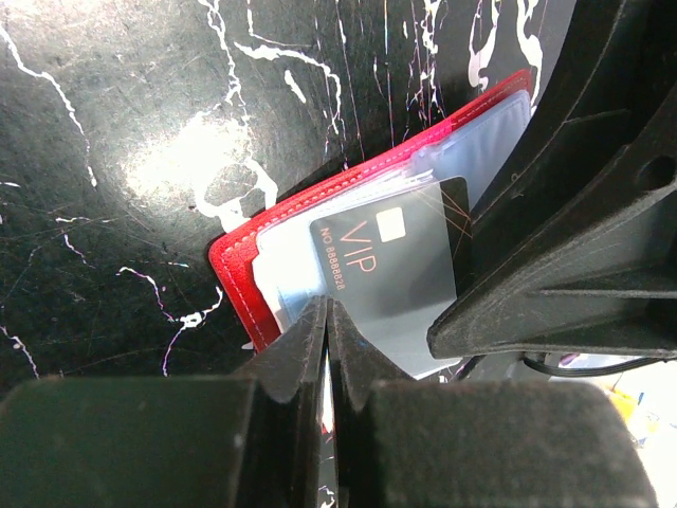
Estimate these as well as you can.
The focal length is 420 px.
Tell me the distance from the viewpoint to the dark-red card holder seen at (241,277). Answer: Approximately 131 millimetres
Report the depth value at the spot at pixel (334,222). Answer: Approximately 136 millimetres
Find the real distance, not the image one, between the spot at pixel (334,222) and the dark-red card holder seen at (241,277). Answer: Approximately 35 millimetres
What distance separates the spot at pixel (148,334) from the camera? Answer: Approximately 120 millimetres
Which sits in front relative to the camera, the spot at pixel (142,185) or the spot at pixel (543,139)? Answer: The spot at pixel (142,185)
